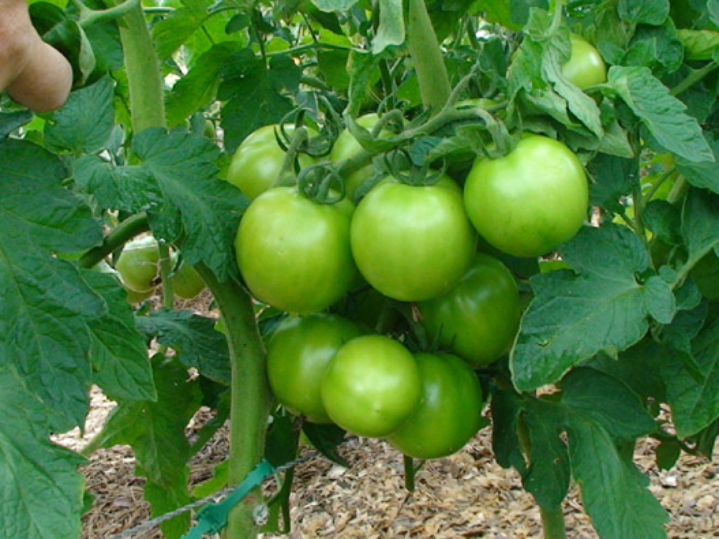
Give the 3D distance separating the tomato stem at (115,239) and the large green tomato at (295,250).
133 millimetres

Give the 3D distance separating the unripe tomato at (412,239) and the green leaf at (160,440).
327 millimetres

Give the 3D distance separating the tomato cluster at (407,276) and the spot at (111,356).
183 millimetres

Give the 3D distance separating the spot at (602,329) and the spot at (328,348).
169 millimetres

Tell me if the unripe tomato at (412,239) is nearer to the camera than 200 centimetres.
yes

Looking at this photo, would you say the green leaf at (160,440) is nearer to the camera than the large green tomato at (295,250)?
no

